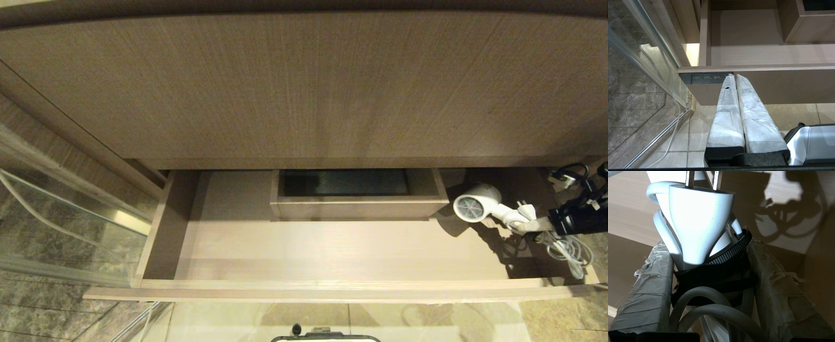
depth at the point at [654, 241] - 26 cm
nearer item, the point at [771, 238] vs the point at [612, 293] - the point at [612, 293]
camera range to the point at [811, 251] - 22 cm
